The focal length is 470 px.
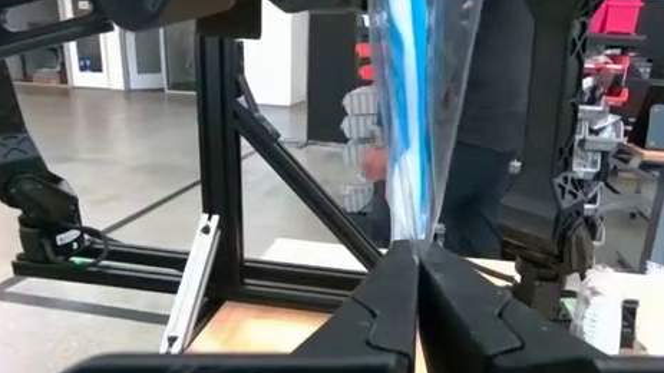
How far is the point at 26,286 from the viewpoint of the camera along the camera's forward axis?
7.103 ft

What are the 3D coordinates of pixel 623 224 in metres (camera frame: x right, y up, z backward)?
(1.881, -0.245, -2.824)

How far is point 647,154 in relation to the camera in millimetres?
1724

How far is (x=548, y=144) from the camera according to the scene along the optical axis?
0.44m

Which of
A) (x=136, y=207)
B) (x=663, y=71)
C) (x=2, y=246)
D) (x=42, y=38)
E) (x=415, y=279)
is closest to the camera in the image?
(x=415, y=279)

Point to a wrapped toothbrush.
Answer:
(416, 49)

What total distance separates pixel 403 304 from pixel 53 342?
2083 mm

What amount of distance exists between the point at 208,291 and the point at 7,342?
5.491ft

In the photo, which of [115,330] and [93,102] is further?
[93,102]

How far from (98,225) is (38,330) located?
3.192ft

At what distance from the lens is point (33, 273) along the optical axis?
1.973ft

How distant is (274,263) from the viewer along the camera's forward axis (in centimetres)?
60.2

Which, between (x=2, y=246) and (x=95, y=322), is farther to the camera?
(x=2, y=246)

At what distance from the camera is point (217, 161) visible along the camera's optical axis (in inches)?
19.95

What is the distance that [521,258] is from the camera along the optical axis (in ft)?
1.62

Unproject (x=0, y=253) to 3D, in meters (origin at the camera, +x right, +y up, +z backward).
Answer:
(-1.665, -0.335, -2.454)

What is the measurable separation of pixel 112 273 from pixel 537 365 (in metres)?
0.62

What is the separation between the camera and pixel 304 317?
52.5cm
